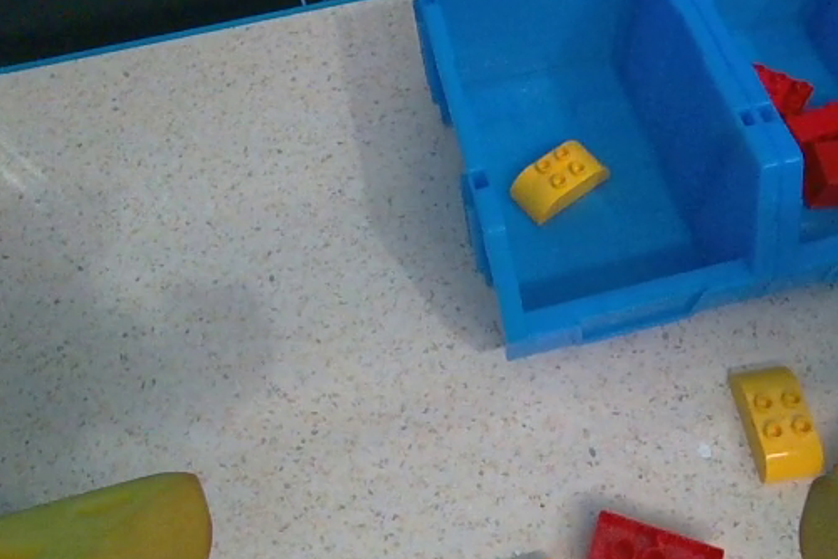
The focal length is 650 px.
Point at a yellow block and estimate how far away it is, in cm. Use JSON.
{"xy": [567, 173], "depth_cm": 43.2}
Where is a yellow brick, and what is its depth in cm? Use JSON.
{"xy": [771, 405], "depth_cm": 35.9}
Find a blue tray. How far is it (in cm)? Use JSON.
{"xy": [613, 34], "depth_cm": 46.8}
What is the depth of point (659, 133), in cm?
44.0
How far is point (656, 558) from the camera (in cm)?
32.8
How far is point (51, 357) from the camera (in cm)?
41.5
